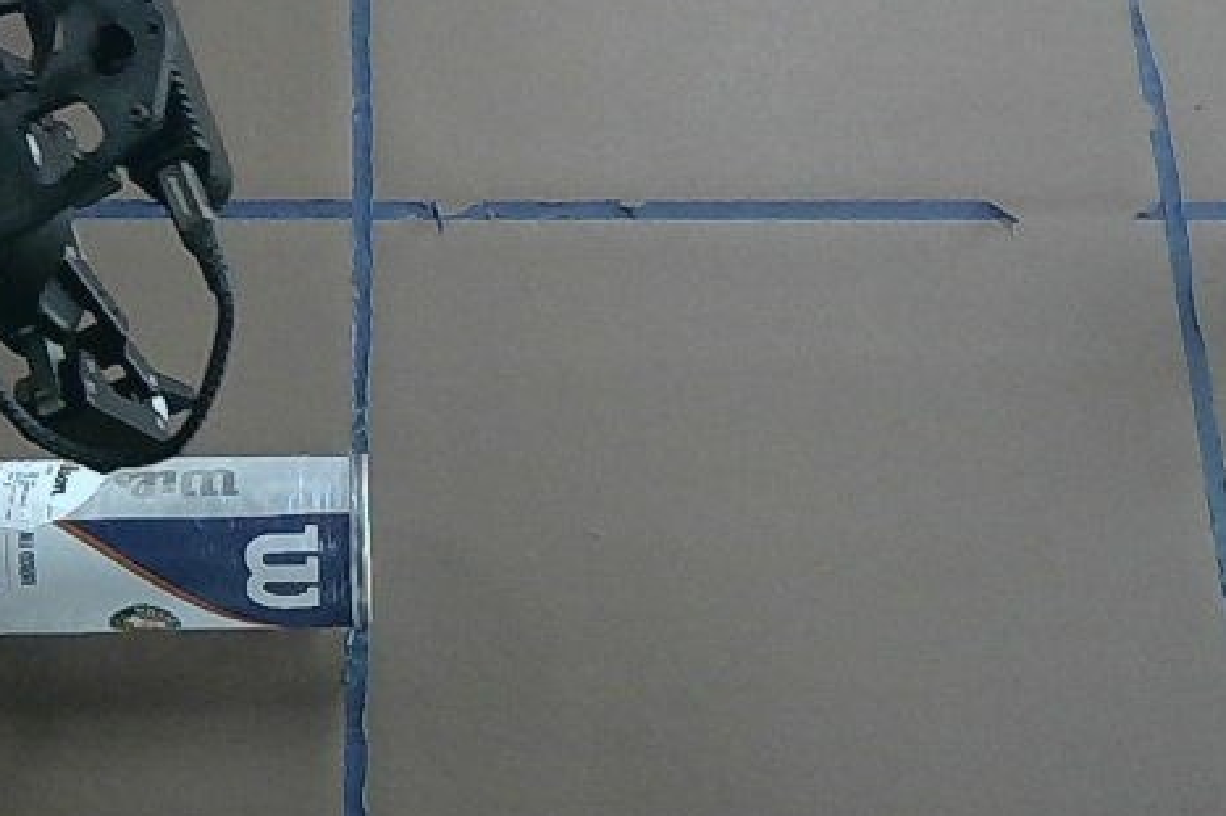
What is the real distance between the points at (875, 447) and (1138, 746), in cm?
17.4
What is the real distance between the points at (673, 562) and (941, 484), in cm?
13.3
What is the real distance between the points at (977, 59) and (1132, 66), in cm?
7.8
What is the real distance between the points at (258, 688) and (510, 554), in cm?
12.9
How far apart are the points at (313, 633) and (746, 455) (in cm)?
21.8
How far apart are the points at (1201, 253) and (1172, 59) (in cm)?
11.0
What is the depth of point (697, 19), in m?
0.937
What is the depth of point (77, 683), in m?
0.812
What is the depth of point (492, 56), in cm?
93.4
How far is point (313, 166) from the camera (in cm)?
90.3
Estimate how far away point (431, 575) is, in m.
0.829
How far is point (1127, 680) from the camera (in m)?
0.821
